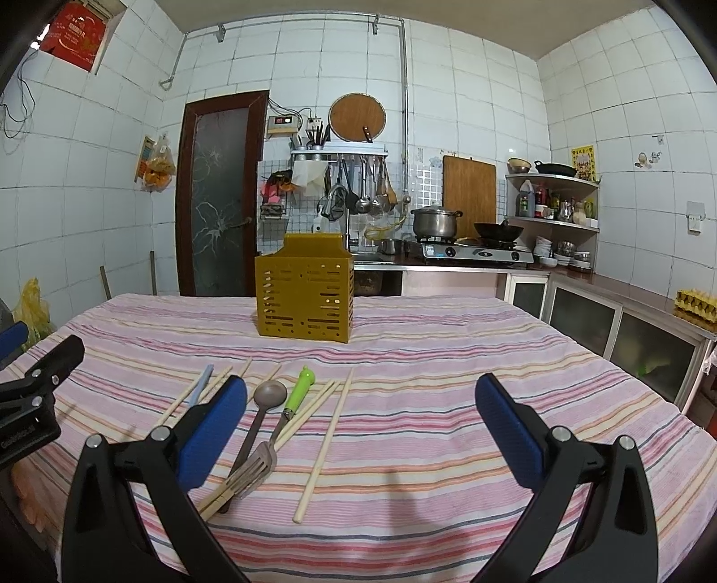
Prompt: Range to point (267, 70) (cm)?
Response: 138.5 centimetres

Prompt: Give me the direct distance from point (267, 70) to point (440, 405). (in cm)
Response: 215.6 centimetres

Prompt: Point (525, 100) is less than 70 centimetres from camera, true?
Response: Nope

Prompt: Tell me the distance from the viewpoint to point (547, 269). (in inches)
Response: 55.9 inches

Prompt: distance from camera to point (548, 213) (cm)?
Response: 155.6 centimetres

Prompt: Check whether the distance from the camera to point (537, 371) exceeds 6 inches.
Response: Yep

